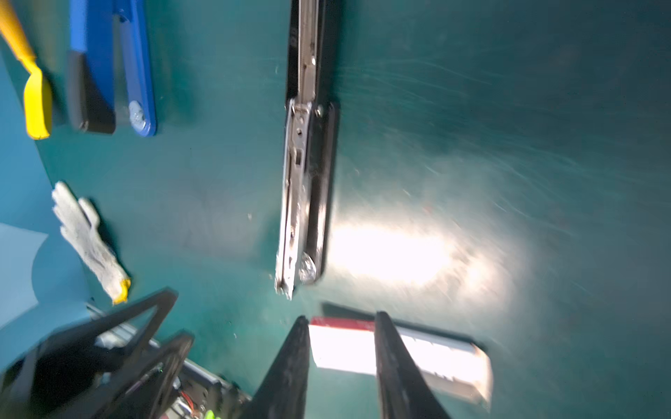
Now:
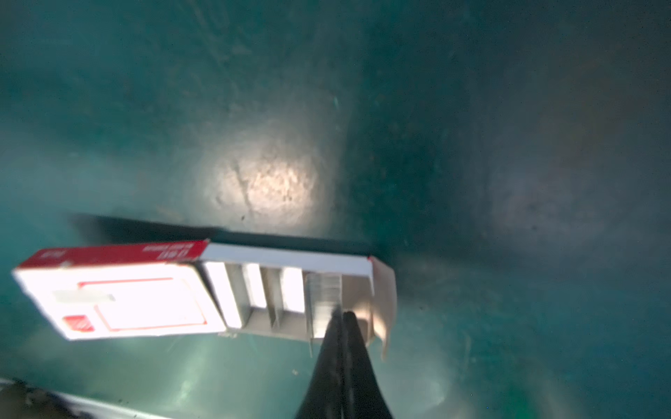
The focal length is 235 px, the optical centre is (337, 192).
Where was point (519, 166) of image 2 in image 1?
[556, 320]
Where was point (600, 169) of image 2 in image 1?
[601, 329]
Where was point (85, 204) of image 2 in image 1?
[335, 299]
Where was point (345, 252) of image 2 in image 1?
[464, 345]
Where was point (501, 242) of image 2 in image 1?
[556, 356]
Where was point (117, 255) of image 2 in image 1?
[352, 327]
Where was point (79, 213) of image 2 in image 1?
[330, 303]
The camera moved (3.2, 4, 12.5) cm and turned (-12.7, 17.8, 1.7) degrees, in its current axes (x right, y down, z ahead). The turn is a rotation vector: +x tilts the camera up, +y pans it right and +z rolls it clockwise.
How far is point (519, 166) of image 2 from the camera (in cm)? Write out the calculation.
Match in image 1: (556, 320)
Lens distortion: small, but non-square pixels can throw off triangulation
Estimated depth: about 6.5 cm
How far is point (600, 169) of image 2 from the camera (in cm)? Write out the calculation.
Match in image 1: (601, 329)
Lens distortion: small, but non-square pixels can throw off triangulation
Estimated depth: about 6.2 cm
